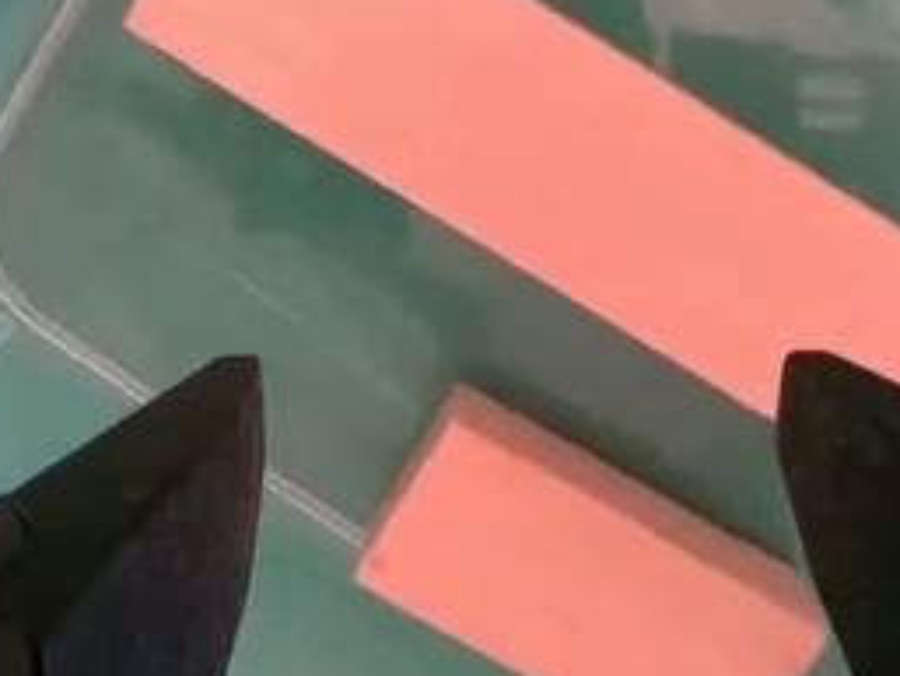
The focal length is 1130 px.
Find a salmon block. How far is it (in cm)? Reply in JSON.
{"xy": [313, 5], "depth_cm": 13.8}
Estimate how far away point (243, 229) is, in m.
0.166
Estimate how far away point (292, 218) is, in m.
0.165
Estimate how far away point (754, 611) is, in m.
0.156
